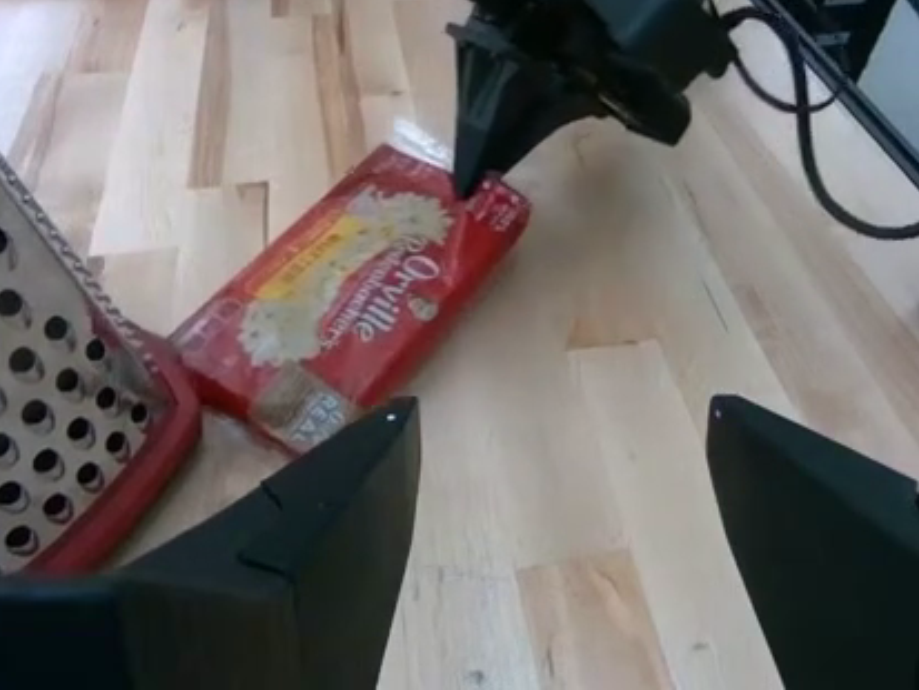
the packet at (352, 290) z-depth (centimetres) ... 31.1
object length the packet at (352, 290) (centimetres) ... 14.0
